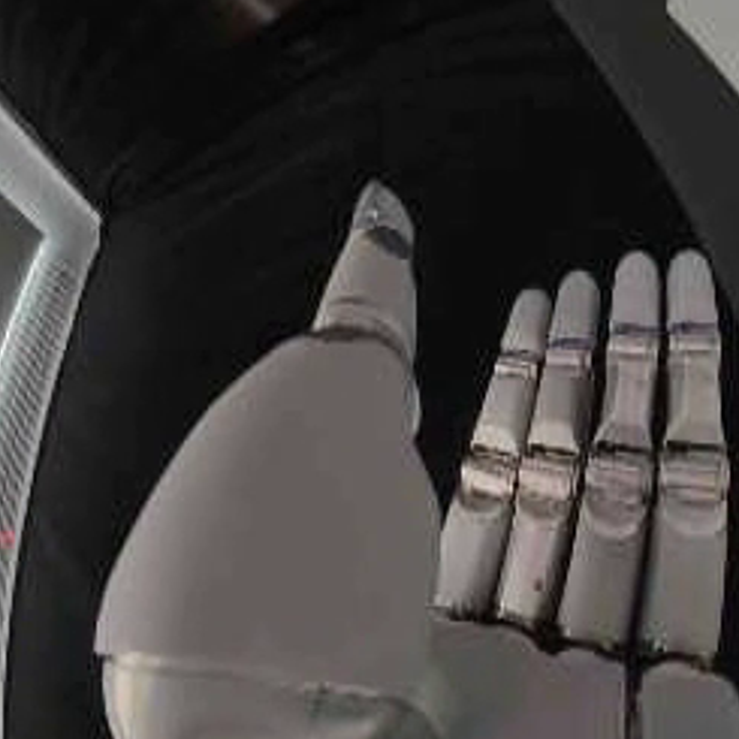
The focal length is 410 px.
In camera coordinates, the surface at [212, 91] has a depth of 1.16 m.
Along the camera's viewing axis, the surface at [616, 7] is 0.34 m out.
Seen from the camera, the surface at [46, 315] lies at a depth of 1.26 m.
